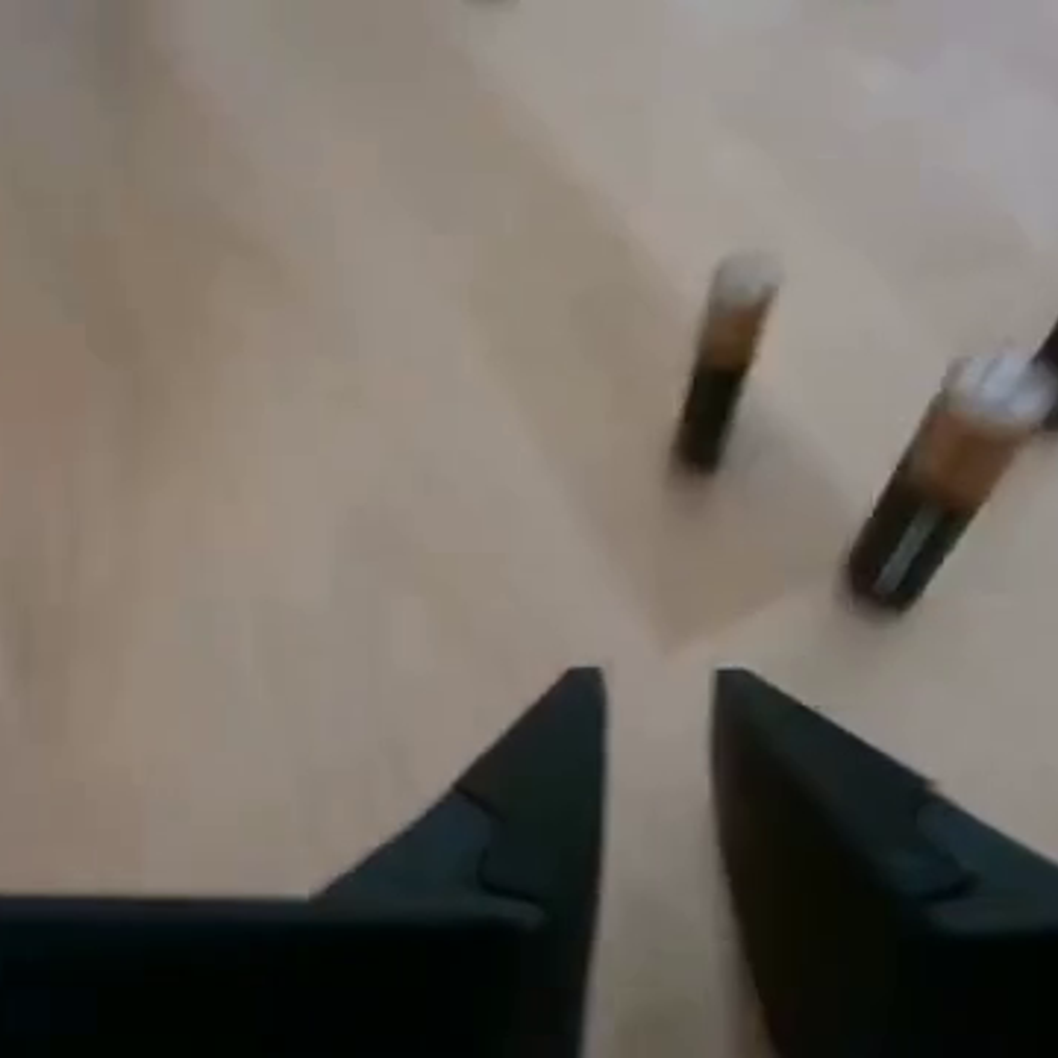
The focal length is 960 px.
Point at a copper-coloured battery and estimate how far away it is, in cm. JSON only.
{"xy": [747, 280], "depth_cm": 14.2}
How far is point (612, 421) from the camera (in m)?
0.180
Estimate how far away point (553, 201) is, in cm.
21.7
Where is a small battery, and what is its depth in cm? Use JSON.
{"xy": [994, 401], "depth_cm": 12.3}
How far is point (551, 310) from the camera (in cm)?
19.6
